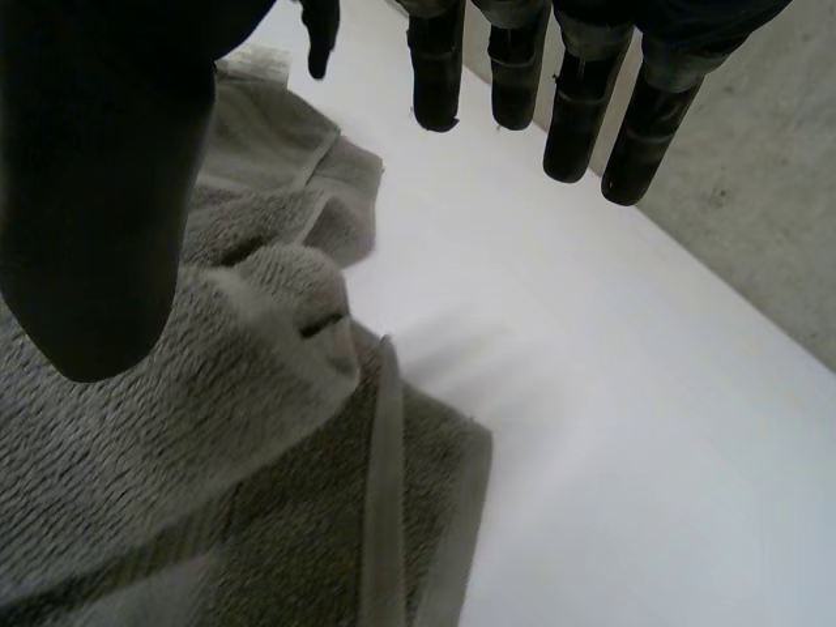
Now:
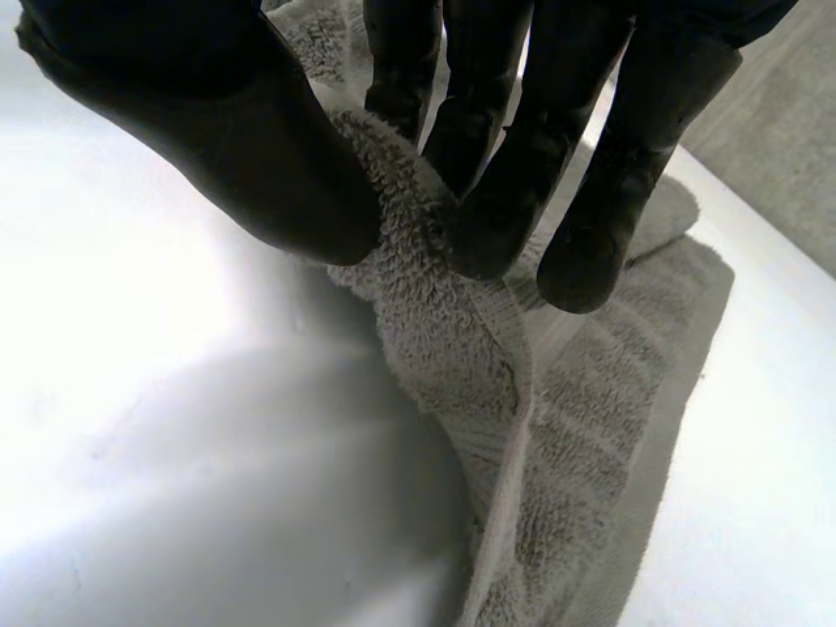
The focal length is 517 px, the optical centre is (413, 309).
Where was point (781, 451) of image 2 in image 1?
[607, 392]
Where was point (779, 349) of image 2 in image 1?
[619, 312]
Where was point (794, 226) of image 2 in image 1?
[650, 204]
